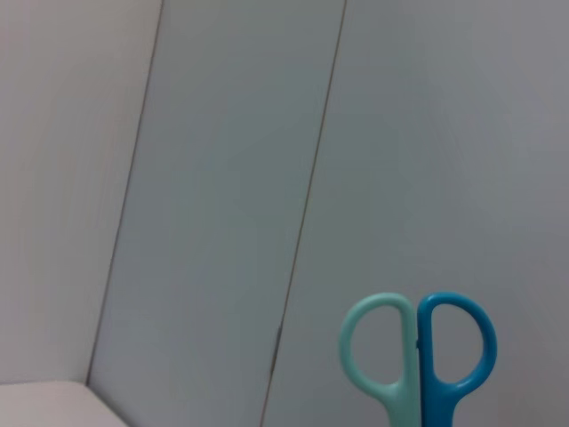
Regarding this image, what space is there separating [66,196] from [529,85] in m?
0.61

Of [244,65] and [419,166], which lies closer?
[419,166]

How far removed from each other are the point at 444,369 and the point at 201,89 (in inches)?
18.08

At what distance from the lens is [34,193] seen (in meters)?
0.73

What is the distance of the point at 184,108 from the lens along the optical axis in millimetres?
714

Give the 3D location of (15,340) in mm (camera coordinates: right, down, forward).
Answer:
(-379, 173, 750)

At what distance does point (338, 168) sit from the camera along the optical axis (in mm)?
500

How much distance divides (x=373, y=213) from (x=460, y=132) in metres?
0.10

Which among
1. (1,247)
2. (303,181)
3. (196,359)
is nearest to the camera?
(303,181)

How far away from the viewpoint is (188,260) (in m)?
0.66

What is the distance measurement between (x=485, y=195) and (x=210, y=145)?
36.5cm

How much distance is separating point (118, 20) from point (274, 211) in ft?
1.33

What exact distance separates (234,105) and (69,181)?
28.4 centimetres

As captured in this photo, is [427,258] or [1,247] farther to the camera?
[1,247]

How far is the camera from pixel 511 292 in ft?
1.22

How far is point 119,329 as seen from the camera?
766mm

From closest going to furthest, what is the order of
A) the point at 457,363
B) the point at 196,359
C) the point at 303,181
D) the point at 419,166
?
the point at 457,363 < the point at 419,166 < the point at 303,181 < the point at 196,359

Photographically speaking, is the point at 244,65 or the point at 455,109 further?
the point at 244,65

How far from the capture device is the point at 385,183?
0.46 meters

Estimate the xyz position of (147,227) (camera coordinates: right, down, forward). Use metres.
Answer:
(-0.198, 0.017, 0.746)

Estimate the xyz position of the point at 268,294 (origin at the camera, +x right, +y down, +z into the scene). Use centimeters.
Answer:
(-2.2, 8.1, 54.6)

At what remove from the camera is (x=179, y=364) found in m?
0.65

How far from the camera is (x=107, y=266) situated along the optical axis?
2.665 feet
